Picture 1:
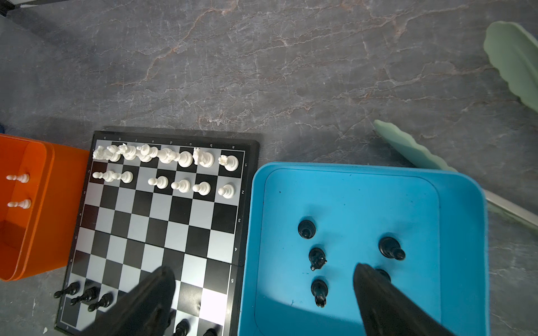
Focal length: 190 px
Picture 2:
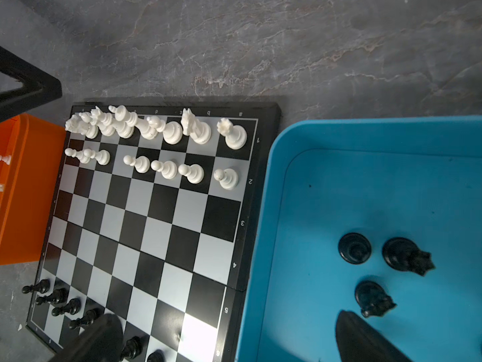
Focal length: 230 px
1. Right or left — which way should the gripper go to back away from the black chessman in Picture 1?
right
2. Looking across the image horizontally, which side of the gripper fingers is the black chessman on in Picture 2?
left
